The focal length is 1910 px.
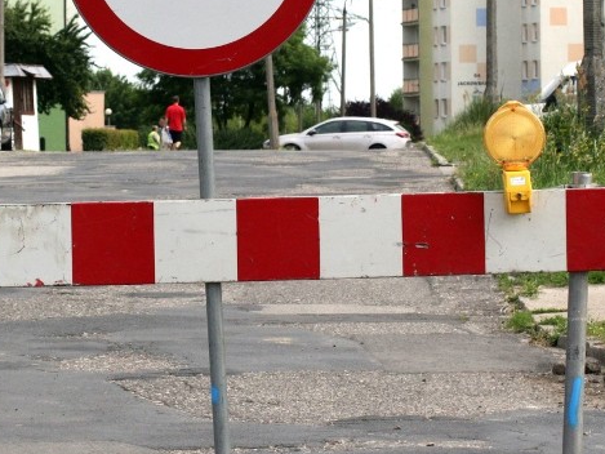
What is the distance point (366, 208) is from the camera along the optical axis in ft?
17.5

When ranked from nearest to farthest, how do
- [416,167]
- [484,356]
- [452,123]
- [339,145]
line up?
[484,356]
[416,167]
[452,123]
[339,145]

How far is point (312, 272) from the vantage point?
5322 mm

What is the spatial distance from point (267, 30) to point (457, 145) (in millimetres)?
28526

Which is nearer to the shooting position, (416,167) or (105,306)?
(105,306)

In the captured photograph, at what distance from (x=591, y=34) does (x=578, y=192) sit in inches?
680

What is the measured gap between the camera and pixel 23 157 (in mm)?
31413

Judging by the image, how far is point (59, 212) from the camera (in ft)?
17.4

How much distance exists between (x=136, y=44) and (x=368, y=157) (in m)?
24.4

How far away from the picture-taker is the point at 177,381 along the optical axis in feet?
28.6

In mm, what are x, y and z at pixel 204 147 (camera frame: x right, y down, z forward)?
(-269, -218, 5240)

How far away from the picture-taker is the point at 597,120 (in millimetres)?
21656

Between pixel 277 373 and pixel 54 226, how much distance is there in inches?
149

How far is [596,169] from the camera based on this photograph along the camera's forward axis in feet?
60.7

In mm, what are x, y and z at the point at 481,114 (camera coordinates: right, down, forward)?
(3842, -2422, 41192)

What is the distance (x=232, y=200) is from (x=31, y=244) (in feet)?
1.87

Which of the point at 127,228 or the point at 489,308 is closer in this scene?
the point at 127,228

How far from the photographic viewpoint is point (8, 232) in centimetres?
527

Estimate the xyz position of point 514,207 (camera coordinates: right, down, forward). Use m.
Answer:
(0.58, -0.06, 5.32)

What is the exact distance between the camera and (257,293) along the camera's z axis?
1280 centimetres

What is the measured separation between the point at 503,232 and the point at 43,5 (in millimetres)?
74284

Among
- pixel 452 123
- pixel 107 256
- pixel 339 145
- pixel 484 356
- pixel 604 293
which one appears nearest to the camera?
pixel 107 256

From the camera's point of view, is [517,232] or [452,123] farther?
[452,123]
